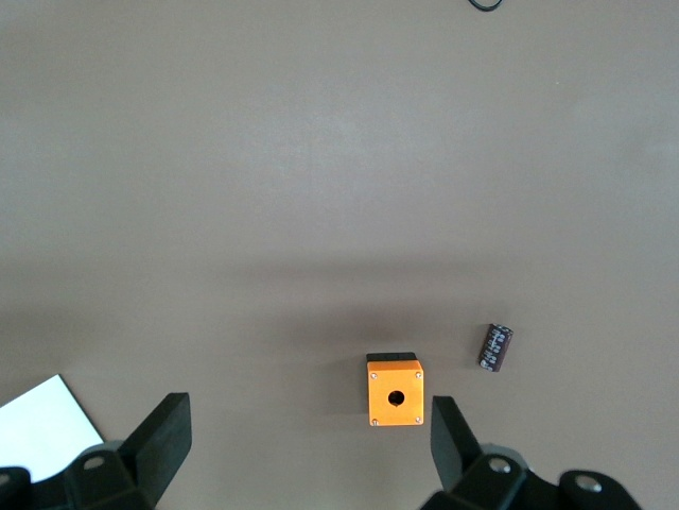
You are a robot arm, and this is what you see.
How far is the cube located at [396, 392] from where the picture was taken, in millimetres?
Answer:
Close to 560 mm.
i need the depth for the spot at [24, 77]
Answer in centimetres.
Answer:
Close to 54.3 cm.
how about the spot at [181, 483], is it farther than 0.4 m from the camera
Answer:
Yes.
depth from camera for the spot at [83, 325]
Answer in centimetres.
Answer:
Roughly 59.4 cm.
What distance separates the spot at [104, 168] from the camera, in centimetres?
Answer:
Its depth is about 56.1 cm.
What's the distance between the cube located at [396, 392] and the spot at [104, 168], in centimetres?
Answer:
~50.5 cm
